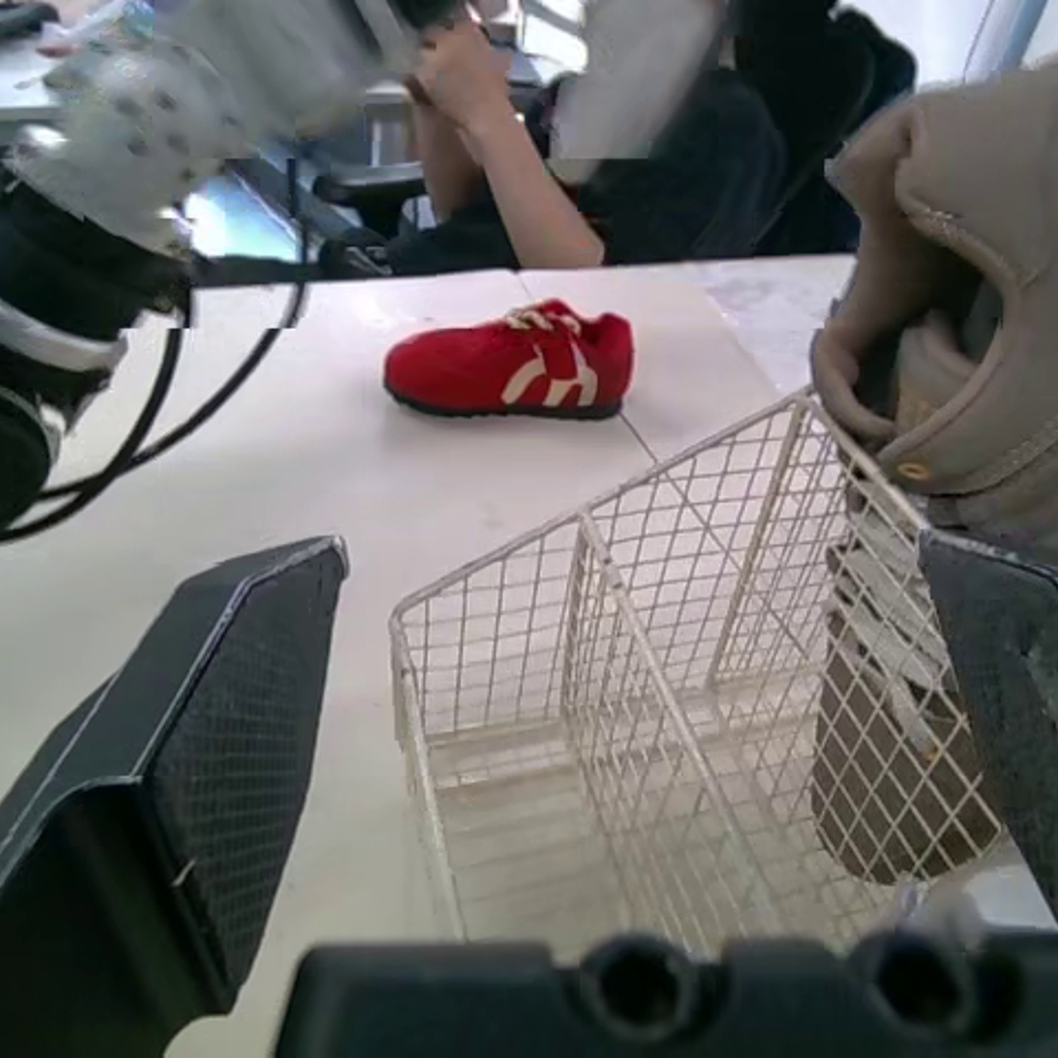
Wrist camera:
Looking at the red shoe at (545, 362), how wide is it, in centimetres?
6.4 centimetres
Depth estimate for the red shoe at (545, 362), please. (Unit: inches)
21.7 inches
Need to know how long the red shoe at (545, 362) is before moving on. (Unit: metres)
0.159 metres
